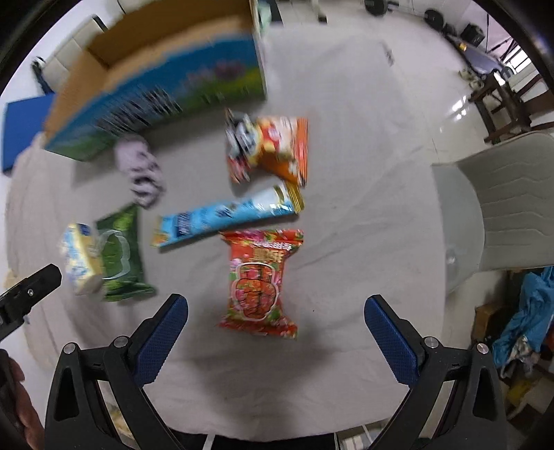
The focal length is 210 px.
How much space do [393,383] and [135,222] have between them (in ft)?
1.78

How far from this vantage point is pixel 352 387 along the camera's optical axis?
0.28 m

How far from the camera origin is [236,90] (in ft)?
0.86

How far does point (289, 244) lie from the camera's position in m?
0.28

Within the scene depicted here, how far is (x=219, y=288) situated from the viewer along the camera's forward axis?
298 mm

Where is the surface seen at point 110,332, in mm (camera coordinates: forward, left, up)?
(306, 344, -208)

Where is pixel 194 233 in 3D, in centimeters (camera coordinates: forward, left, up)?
(28.3, 11.3, -0.1)

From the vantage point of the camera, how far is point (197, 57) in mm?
168

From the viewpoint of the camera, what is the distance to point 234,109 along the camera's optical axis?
29.6cm

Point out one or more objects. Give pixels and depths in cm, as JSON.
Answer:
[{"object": "red snack packet", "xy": [260, 281], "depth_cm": 27.7}]

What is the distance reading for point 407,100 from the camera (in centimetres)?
28.4

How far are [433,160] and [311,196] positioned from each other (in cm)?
119.9

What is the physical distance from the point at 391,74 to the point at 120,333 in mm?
743

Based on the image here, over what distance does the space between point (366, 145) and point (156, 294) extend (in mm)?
411

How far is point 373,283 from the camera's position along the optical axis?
0.29 metres
